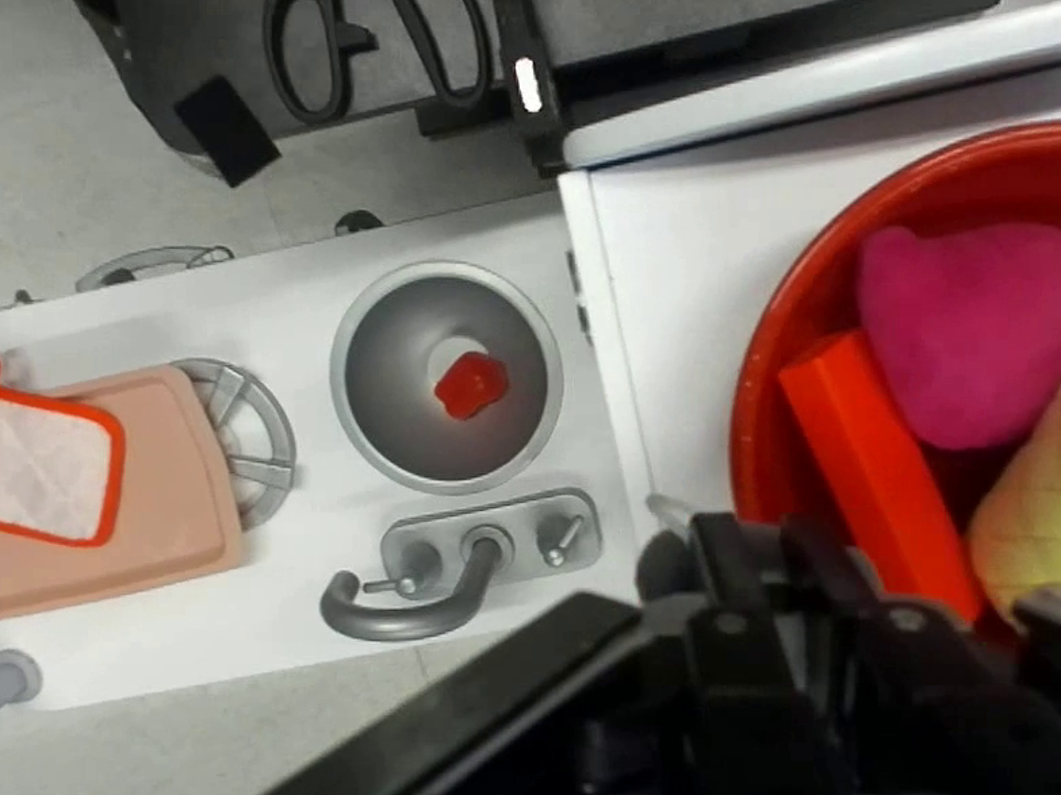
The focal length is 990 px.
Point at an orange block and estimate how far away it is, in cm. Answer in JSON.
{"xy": [864, 444], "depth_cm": 26.1}
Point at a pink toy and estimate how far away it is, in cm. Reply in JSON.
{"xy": [972, 299], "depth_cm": 25.5}
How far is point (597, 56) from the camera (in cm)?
40.0
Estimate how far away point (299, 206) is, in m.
1.093
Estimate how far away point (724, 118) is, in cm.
25.3
